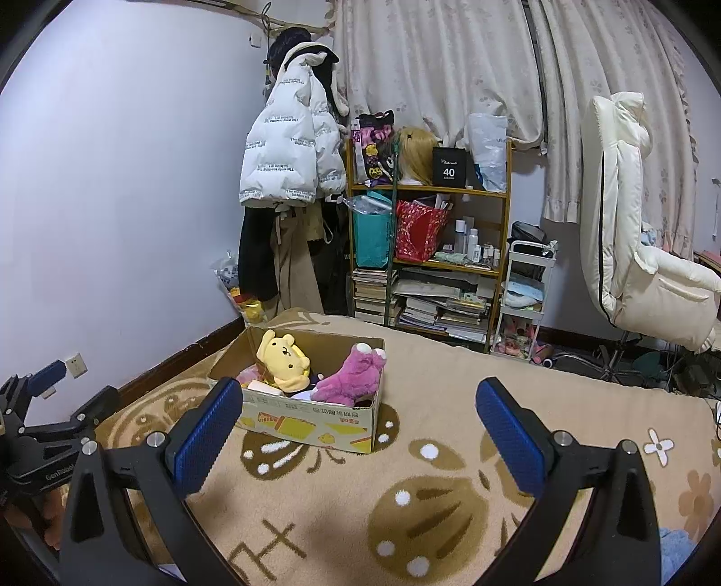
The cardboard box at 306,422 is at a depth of 33.9 cm.
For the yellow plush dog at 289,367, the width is 6.5 cm.
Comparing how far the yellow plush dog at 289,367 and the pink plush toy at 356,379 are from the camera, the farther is the yellow plush dog.
